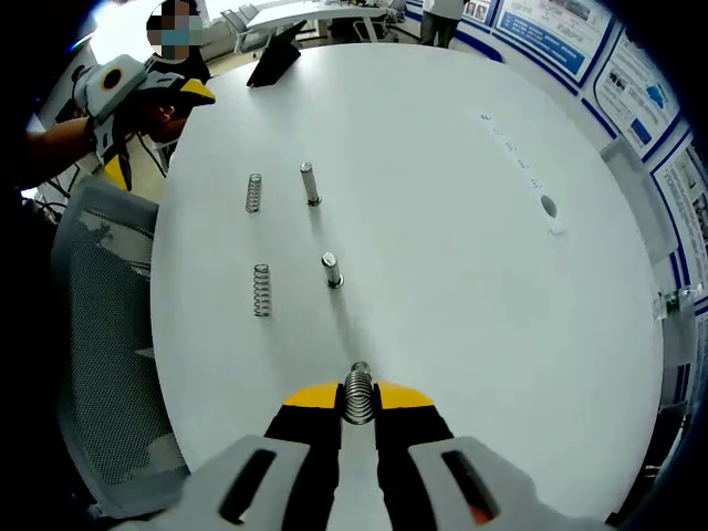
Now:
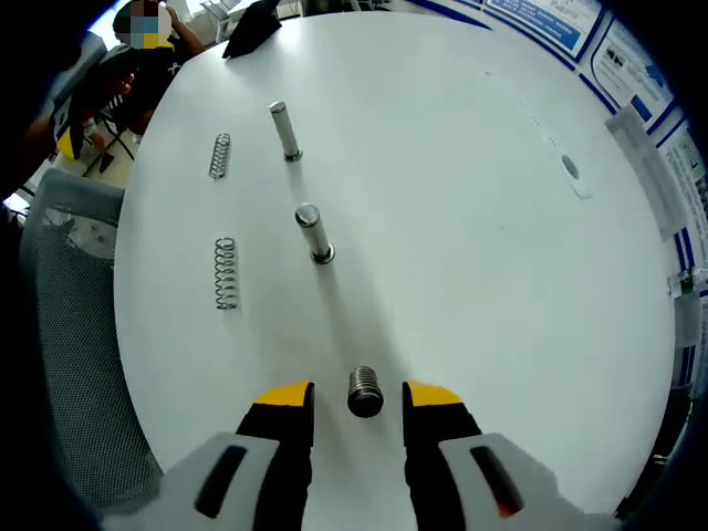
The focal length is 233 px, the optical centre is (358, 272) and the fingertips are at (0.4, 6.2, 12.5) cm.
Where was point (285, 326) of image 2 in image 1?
[307, 334]
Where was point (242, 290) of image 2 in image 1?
[273, 304]
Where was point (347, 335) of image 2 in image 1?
[355, 347]
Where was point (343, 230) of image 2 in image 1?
[350, 264]
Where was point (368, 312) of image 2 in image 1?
[367, 327]
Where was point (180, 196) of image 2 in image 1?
[218, 222]
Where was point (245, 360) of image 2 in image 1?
[274, 358]
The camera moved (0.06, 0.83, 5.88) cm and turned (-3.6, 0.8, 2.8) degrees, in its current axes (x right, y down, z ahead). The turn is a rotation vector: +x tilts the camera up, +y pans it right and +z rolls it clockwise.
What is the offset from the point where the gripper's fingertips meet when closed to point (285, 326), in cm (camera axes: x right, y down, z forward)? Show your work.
Same point in image 1: (307, 334)
Lens distortion: small
With the camera's turn undone = (307, 334) rotated by (3.6, -0.8, -2.8) degrees = (307, 321)
Parallax in x = 307 - 285 = 22 px
Pixels from centre = 307 - 358 = -51 px
Depth = (focal length · move right - pixels from centre · move ahead) / parallax = (233 · 0.06 - (-51) · 5.88) / 22 = (13.98 - (-299.88)) / 22 = 313.86 / 22 = 14.3 cm
Right of the camera ≈ -4.7 cm
Down from the camera ≈ 3.5 cm
From the fingertips = (right, down, depth) - fingertips = (-4.7, 3.5, 14.3) - (0.4, 6.2, 12.5) = (-5.1, -2.7, 1.8) cm
Between the fingers? no
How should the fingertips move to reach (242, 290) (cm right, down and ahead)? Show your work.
Same point in image 1: (273, 304)
Lens distortion: too large to triangulate
Depth by eye ≈ 15.2 cm
Right of the camera ≈ -8.3 cm
Down from the camera ≈ 1.3 cm
From the fingertips = (right, down, depth) - fingertips = (-8.3, 1.3, 15.2) - (0.4, 6.2, 12.5) = (-8.7, -4.9, 2.7) cm
Between the fingers? no
